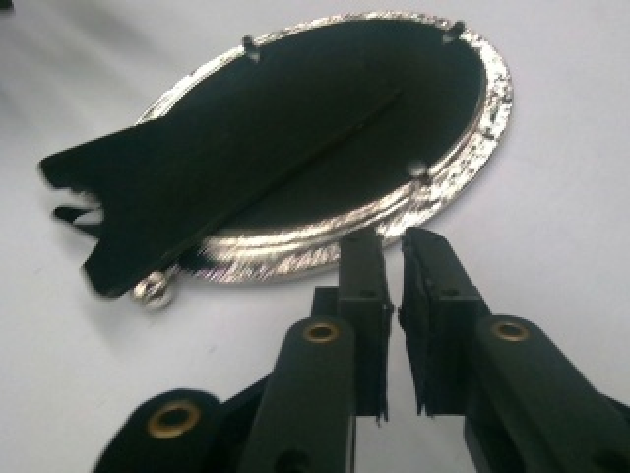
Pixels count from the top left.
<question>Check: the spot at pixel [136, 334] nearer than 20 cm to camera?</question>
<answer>Yes</answer>
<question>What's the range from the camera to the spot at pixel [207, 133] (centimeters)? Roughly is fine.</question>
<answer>17 cm</answer>
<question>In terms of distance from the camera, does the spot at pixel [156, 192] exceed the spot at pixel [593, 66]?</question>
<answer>No</answer>
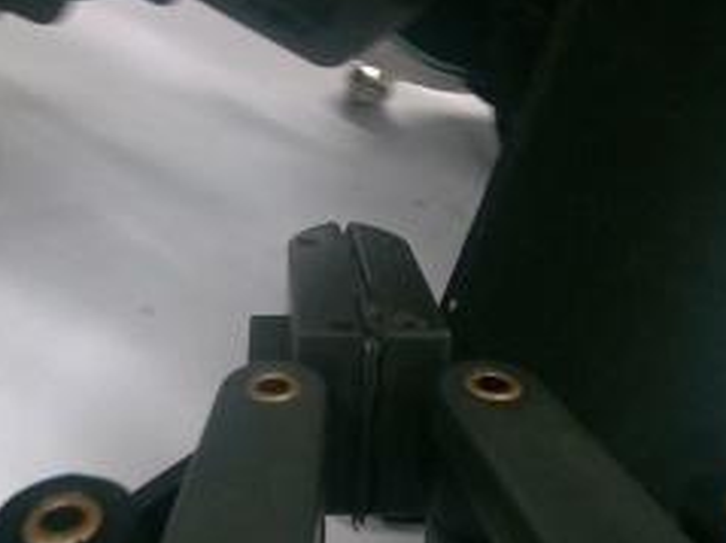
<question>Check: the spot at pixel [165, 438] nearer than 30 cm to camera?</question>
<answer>Yes</answer>
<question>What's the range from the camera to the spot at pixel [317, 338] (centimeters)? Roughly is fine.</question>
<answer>7 cm</answer>
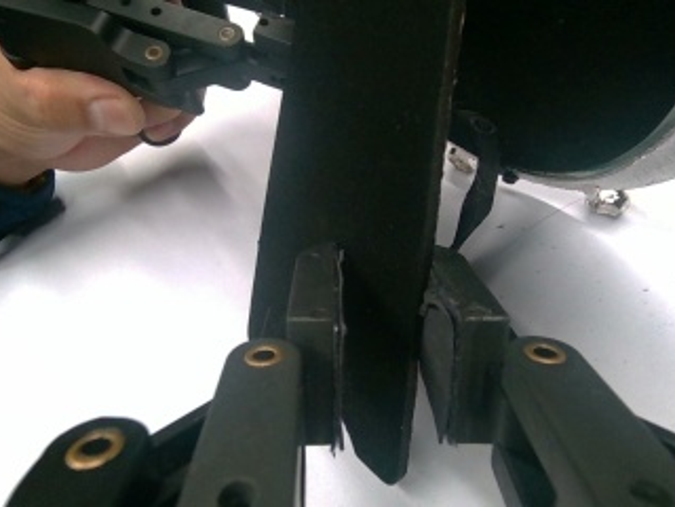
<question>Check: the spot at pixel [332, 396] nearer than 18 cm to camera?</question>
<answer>Yes</answer>
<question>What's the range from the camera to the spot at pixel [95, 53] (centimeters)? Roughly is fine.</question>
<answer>14 cm</answer>
